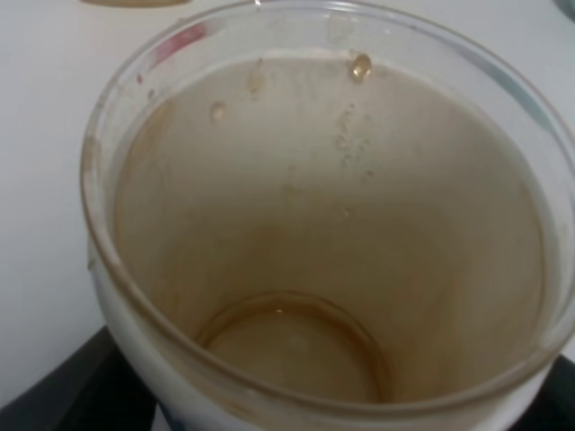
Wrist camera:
Depth of pixel column 502, row 385 from the viewer? [inches] Round it. Just the number.
4
I need to know: is pixel column 13, row 330 over 3.8 in from the camera? Return a boolean.
true
how far away is pixel column 85, row 415 from the camera in this shot
[inches] Round it. Just the number.
3
Of pixel column 48, row 398 and pixel column 35, row 374, is the latter farther from the camera? Return a boolean.
true
